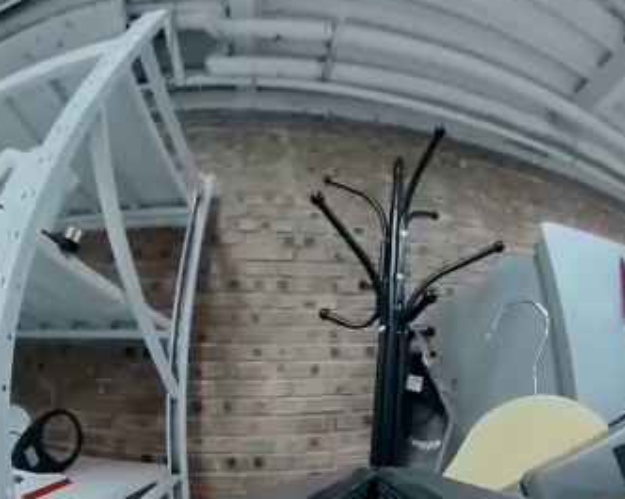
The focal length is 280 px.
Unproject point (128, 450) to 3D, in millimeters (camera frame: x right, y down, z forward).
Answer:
(-620, 579, 702)

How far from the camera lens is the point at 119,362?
0.84 meters

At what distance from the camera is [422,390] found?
0.48 m

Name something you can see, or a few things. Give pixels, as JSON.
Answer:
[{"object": "hanger", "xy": [529, 434]}]

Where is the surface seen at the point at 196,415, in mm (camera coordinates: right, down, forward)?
(-381, 485, 772)

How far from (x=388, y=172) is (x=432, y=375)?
103.9cm

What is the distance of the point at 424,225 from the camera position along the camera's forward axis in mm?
1160

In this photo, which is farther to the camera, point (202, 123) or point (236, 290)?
point (202, 123)

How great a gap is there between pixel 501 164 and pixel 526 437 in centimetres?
173.5

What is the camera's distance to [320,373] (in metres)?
0.85

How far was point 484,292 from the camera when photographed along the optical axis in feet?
1.95

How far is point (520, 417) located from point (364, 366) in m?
0.81

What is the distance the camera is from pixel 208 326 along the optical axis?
0.91 metres

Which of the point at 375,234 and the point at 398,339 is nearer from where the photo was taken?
the point at 398,339

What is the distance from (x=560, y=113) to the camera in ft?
3.74

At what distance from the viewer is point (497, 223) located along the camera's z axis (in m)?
1.22

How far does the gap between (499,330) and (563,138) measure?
4.902ft

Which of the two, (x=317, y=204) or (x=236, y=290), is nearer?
(x=317, y=204)
